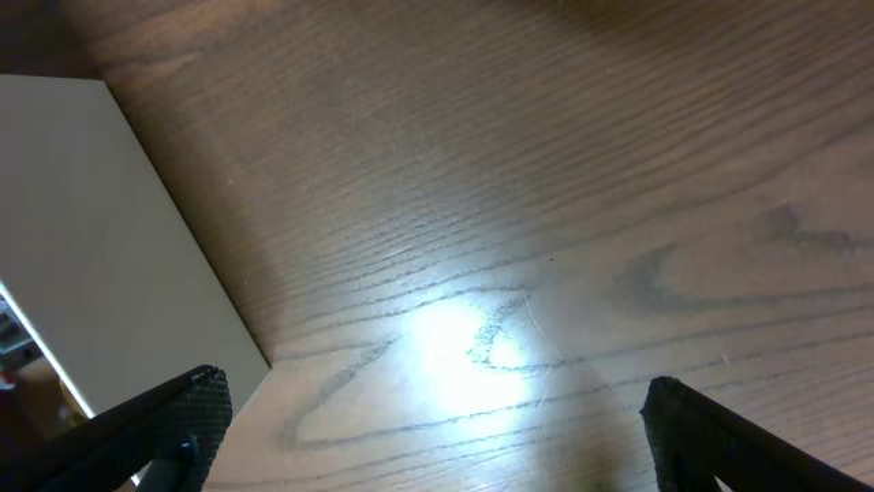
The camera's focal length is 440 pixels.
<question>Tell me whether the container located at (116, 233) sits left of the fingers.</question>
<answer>Yes</answer>
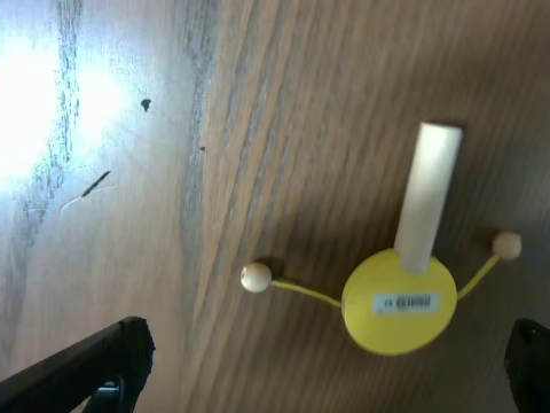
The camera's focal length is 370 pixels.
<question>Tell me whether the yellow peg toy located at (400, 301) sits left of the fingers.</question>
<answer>No</answer>
